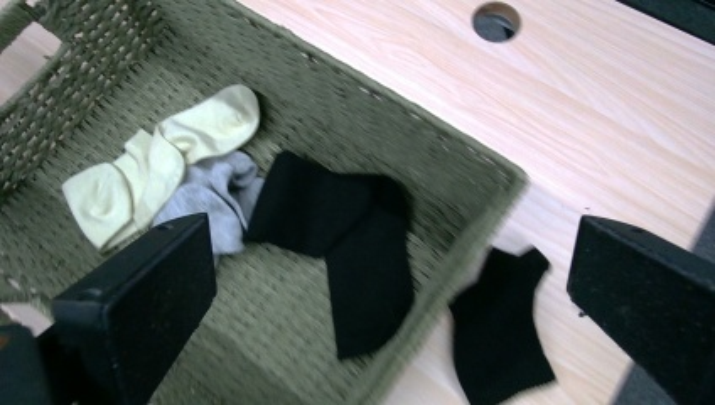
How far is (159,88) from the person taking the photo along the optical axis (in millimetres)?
375

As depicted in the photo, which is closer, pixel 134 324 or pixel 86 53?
pixel 134 324

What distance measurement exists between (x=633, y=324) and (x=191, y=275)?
0.094m

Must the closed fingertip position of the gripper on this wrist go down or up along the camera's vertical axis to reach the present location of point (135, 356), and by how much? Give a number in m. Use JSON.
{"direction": "down", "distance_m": 0.018}

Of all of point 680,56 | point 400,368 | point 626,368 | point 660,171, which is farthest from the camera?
point 680,56

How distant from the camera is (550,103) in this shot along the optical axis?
35.0 centimetres

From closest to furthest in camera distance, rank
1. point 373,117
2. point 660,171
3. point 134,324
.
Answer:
point 134,324, point 373,117, point 660,171

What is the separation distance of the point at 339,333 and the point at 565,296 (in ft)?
0.637

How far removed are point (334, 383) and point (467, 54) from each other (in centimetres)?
33.2

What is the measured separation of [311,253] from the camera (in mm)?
314

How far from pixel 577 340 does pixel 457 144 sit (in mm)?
207

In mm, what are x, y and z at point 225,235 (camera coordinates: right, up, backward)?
(-111, -27, -309)

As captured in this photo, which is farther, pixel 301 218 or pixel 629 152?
pixel 629 152

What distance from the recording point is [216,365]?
1.013ft

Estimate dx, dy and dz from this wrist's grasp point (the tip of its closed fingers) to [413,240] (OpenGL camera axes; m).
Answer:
(0.042, -0.024, -0.211)

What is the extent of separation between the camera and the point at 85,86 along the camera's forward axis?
0.350 meters

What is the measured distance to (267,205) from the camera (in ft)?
0.982

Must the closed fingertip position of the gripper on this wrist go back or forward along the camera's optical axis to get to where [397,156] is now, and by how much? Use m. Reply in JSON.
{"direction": "forward", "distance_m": 0.196}

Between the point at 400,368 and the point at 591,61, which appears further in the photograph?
the point at 591,61

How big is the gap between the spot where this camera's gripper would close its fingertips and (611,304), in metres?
0.059

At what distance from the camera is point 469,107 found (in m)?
0.355

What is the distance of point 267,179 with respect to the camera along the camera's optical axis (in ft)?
1.023

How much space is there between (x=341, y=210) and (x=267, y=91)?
0.149 meters

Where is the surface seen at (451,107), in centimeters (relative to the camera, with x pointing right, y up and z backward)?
(9.3, 9.4, -35.6)

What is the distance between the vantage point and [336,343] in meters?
0.302

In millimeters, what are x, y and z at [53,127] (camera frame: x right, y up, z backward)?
(-290, 73, -348)

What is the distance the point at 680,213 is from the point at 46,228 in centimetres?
58.3
